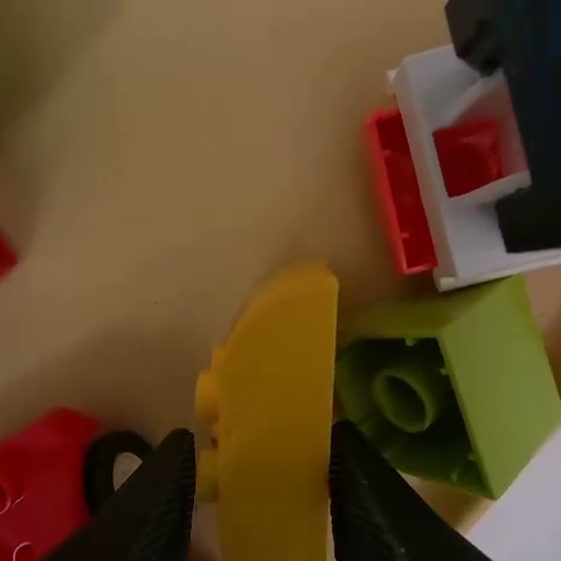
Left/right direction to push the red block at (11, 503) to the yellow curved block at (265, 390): right.
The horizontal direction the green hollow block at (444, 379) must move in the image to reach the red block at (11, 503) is left.
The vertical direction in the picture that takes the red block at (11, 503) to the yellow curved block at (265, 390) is up.
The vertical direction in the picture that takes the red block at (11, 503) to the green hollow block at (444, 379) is up.
